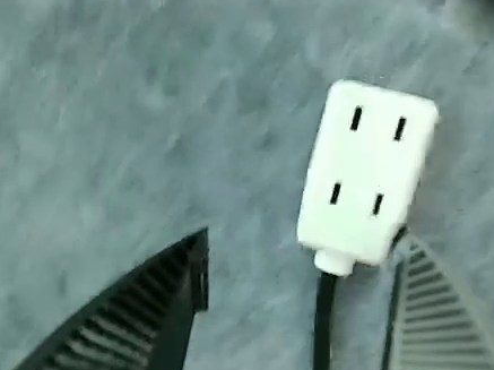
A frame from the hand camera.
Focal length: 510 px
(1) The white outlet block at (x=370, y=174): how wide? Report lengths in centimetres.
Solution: approx. 3.0 centimetres
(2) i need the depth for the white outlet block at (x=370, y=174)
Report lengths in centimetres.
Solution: approx. 13.9 centimetres
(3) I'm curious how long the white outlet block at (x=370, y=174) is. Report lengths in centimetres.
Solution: approx. 4.7 centimetres
